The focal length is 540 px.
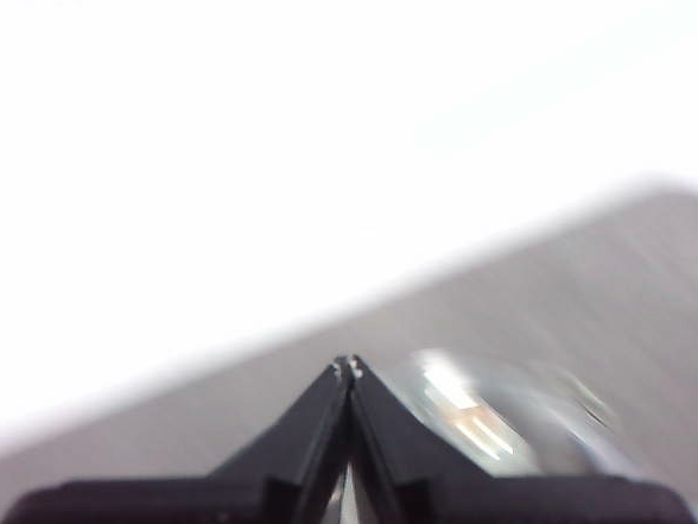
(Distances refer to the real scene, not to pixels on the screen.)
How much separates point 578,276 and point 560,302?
0.076m

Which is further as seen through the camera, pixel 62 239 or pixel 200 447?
pixel 62 239

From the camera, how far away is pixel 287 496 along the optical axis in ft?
0.219

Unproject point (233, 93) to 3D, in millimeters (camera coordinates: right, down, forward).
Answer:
(-158, -230, 737)

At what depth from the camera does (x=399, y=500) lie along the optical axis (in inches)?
2.76

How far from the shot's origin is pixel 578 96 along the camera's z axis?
37.65 inches

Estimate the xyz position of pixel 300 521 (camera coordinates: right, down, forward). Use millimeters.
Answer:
(-7, 36, 74)

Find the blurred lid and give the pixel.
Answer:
(494, 414)

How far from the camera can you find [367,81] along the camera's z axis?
31.38 inches

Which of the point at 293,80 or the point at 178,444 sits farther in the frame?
the point at 293,80

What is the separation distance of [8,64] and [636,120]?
3.368 feet

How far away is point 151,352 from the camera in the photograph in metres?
0.822

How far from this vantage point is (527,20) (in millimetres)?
852

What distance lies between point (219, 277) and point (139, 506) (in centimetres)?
79.3

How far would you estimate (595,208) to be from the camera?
1013 millimetres

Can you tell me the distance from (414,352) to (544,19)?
565mm

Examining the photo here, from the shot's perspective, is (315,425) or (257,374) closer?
(315,425)

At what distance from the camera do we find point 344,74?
2.563 feet
